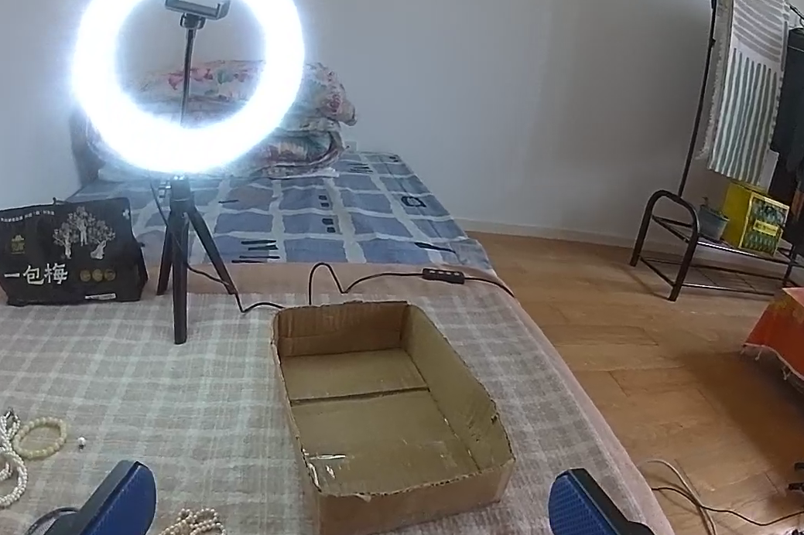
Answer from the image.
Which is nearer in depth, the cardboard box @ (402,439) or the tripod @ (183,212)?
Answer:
the cardboard box
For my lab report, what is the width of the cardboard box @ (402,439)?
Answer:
18.4 cm
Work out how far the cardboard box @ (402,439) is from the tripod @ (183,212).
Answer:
37.5 cm
